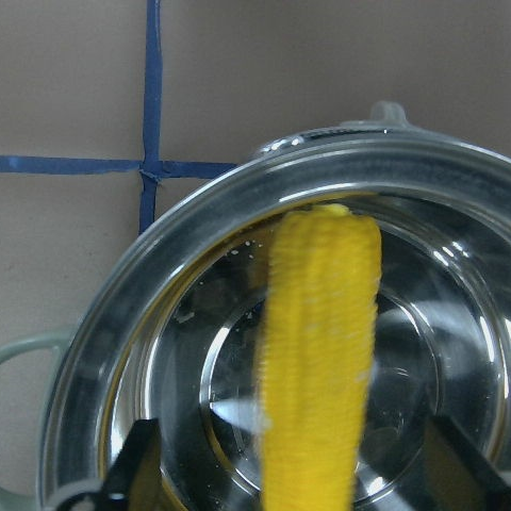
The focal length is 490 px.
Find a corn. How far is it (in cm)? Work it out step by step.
Pixel: (315, 357)
Opposite edges: (259, 353), (371, 363)
Size in the image = √((371 - 259)² + (363 - 353)²) = 112 px
Real size ≈ 5.0 cm
Distance from the camera = focal length · real size / size in the image = 490 · 5.0 / 112 = 21.9 cm
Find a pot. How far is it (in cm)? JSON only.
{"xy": [483, 324], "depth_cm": 25.7}
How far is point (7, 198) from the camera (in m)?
0.290
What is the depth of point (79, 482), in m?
0.171
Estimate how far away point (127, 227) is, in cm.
29.7
